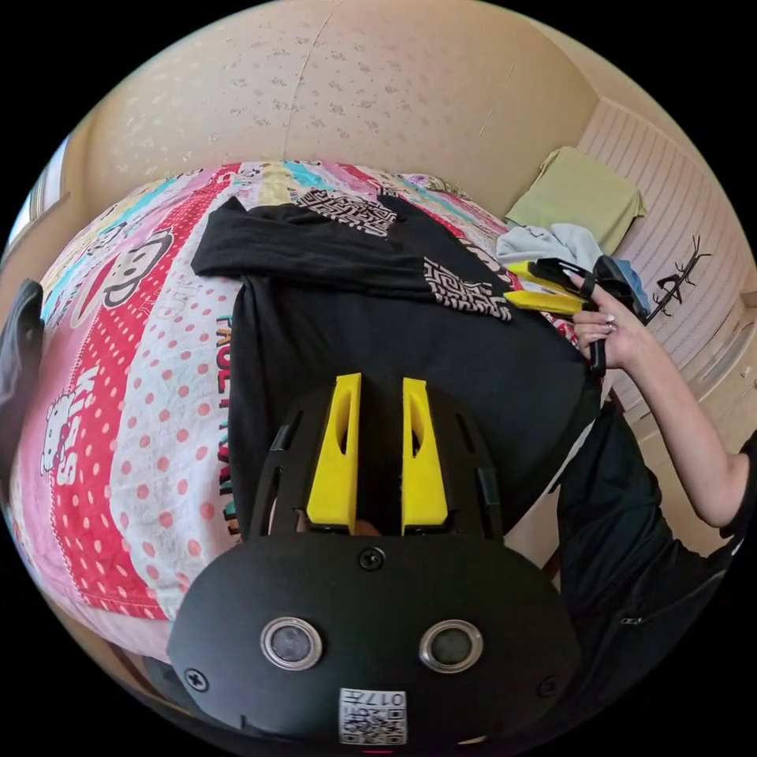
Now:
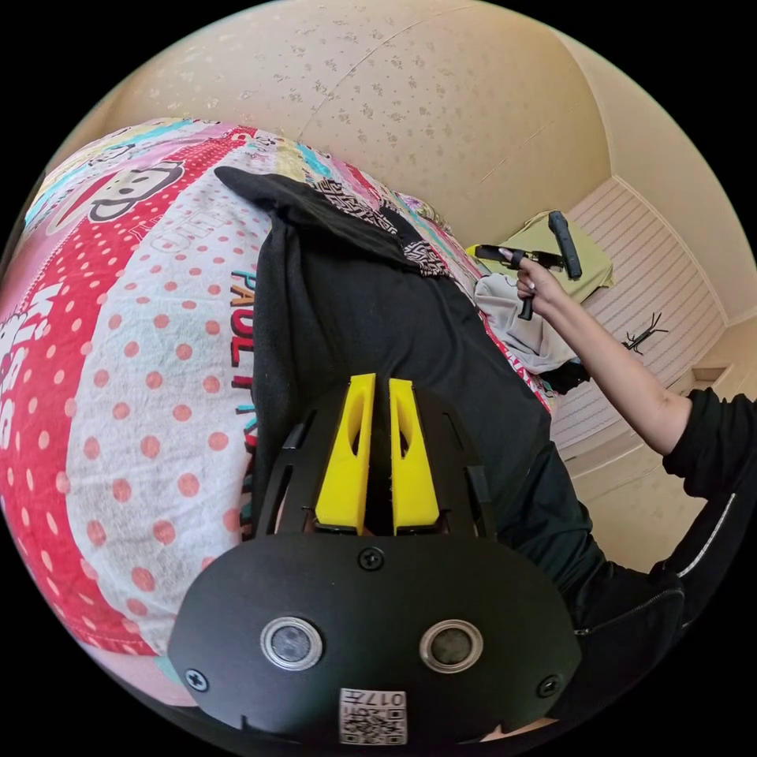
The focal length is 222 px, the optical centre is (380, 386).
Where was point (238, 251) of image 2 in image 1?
[222, 299]
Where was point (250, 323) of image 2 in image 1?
[229, 357]
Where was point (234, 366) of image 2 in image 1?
[220, 392]
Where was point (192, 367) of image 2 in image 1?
[189, 400]
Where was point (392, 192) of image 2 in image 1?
[394, 175]
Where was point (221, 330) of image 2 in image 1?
[210, 368]
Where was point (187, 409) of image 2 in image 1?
[185, 432]
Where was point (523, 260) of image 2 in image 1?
moved
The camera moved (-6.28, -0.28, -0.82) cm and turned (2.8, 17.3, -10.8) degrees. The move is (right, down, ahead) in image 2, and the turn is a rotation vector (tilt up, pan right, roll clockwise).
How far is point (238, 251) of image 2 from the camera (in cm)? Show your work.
In image 1: (222, 299)
Lens distortion: too large to triangulate
Depth ≈ 12.6 cm
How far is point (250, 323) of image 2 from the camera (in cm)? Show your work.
In image 1: (229, 357)
Lens distortion: too large to triangulate
Depth ≈ 10.9 cm
